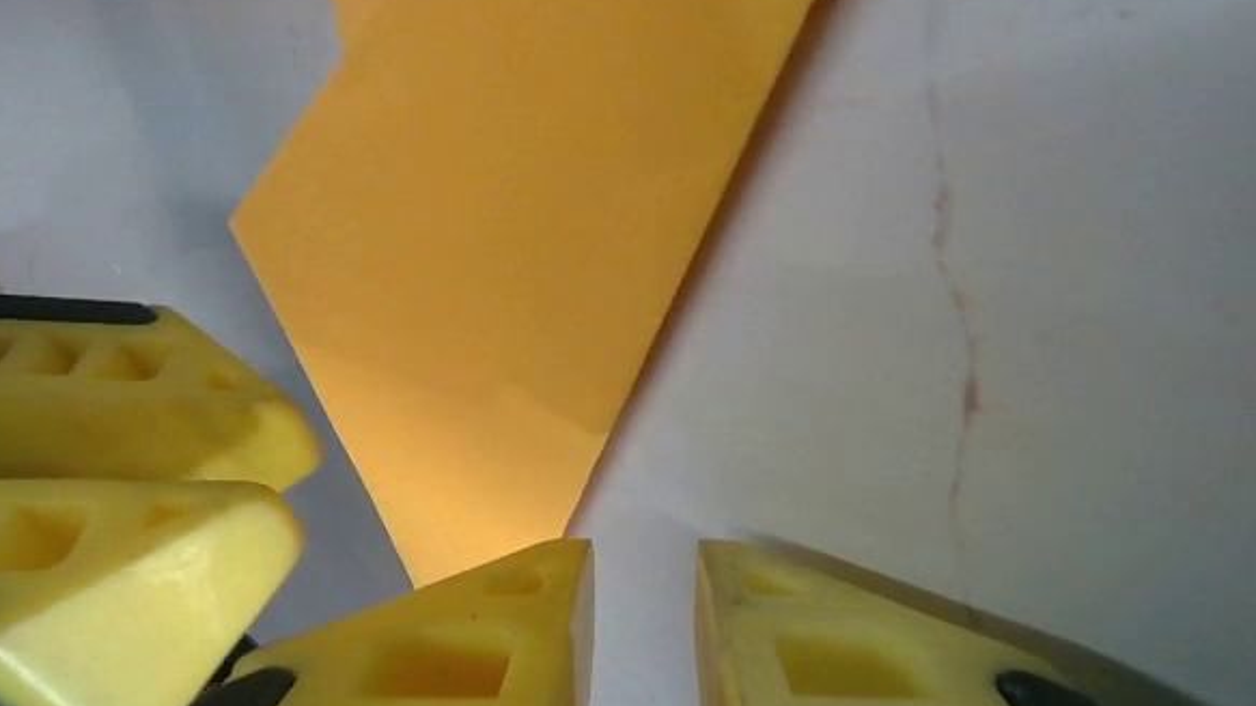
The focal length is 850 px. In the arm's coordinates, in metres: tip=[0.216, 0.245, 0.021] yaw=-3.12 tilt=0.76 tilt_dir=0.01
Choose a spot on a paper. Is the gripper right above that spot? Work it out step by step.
Paper: pixel (576, 128)
Where the gripper would land: (714, 526)
Offset right in the picture: about -0.020 m
Offset up in the picture: about 0.046 m
Picture right, in the arm's axes = (cos(yaw), sin(yaw)) = (cos(-3.12), sin(-3.12)) = (-1.000, -0.022)
Picture up, in the arm's axes = (-sin(yaw), cos(yaw)) = (0.022, -1.000)
Move = offset right * picture right + offset up * picture up = -0.020 * (-1.000, -0.022) + 0.046 * (0.022, -1.000) = (0.021, -0.046) m
Goal = tip + move = (0.216, 0.245) + (0.021, -0.046) = (0.237, 0.199) m
Length of the move = sqrt(0.021^2 + (-0.046)^2) = 0.051 m
Lined up (within 0.02 m)? 0.051 >= 0.02, so no
